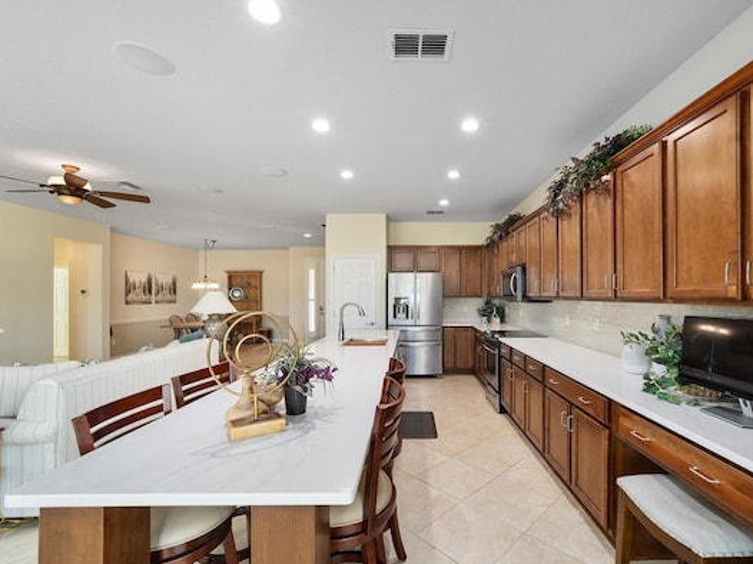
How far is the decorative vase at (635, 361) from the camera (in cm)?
217.6
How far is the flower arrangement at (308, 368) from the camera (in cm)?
148.2
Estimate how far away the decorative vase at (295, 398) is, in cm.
151.0
